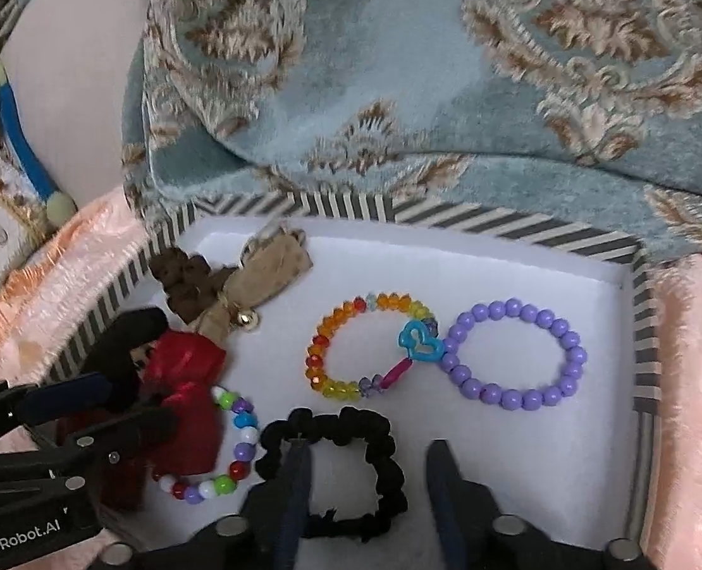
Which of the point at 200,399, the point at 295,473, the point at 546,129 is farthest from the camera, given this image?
the point at 546,129

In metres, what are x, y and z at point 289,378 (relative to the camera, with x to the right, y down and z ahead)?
(-0.032, 0.048, 0.196)

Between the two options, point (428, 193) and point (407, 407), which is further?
point (428, 193)

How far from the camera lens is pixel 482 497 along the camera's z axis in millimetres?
82

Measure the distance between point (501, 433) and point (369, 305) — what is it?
9.9 centimetres

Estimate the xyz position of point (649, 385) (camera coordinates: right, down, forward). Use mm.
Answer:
(118, 34, 118)

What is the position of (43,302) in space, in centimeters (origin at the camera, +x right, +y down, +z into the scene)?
(-35.3, 0.1, 34.7)

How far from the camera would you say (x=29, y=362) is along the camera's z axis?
0.290 meters

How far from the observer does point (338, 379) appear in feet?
0.618

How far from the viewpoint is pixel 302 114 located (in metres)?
0.324

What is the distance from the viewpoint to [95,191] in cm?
58.7

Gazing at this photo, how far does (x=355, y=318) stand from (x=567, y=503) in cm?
14.3

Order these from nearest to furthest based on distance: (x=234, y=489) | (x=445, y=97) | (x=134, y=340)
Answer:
(x=234, y=489) → (x=134, y=340) → (x=445, y=97)

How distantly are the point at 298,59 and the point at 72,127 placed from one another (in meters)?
0.476

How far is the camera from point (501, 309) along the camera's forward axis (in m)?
0.188

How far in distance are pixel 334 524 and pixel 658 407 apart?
5.24 inches

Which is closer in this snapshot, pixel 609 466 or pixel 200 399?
pixel 609 466

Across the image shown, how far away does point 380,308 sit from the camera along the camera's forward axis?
0.702 ft

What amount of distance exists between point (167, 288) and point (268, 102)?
0.657ft

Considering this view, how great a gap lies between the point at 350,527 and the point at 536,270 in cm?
16.8

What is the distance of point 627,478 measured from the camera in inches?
4.15

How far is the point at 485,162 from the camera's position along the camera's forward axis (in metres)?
0.262

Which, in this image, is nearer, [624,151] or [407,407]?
[407,407]
